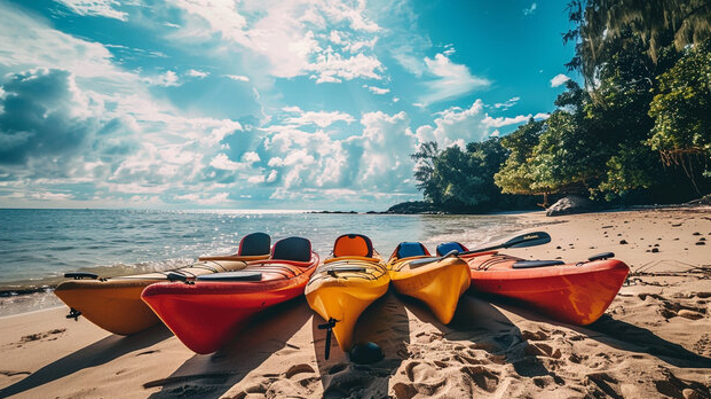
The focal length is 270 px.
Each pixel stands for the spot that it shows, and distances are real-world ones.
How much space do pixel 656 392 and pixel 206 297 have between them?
153 inches

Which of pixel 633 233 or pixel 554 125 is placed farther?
pixel 554 125

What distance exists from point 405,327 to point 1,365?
15.1 ft

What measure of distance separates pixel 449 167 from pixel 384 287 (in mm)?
41629

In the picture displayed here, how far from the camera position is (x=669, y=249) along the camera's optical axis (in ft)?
19.2

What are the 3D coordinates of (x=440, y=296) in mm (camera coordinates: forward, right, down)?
(3562, 1107, 1260)

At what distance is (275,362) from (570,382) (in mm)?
2629

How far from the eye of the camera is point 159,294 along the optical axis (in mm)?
2644

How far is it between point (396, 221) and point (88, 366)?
29324 millimetres

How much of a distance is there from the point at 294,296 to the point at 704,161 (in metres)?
21.3

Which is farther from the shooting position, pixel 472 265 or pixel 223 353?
pixel 472 265

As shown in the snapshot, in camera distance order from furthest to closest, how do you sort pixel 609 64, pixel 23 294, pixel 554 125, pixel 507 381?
pixel 554 125, pixel 609 64, pixel 23 294, pixel 507 381

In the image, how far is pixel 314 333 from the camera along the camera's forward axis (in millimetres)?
3555

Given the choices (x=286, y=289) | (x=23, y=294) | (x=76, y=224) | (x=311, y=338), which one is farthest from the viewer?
(x=76, y=224)

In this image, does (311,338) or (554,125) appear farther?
(554,125)

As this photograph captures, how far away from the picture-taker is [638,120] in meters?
16.9

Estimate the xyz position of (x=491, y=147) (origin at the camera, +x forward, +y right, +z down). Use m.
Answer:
(42.92, 21.54, -8.20)

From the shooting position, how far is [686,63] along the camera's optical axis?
11060 mm

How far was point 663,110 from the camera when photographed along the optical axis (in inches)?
478

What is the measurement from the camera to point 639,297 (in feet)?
11.8

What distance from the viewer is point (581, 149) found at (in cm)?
1900

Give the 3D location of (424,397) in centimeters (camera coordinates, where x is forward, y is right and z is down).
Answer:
(215, 54, 155)

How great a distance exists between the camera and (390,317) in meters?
3.94
